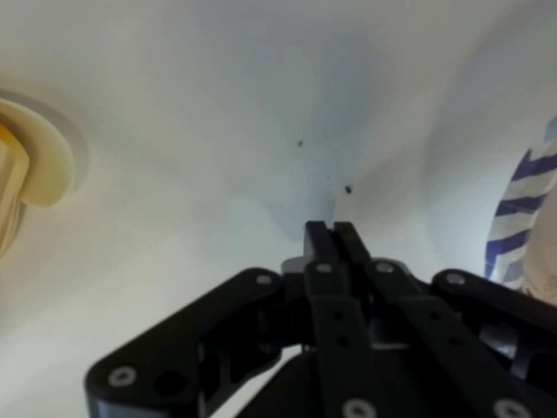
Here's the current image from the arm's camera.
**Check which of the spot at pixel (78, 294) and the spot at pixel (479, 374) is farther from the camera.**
The spot at pixel (78, 294).

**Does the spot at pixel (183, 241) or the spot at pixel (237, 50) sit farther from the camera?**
The spot at pixel (183, 241).

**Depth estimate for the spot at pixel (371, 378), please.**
About 7.8 cm.

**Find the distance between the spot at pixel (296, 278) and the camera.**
About 13.2 cm.

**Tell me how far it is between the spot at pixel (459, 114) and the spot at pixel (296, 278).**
About 9.3 cm.

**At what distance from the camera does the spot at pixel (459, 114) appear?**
About 16.8 cm.

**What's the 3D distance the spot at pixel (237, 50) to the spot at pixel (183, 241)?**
About 8.0 cm.

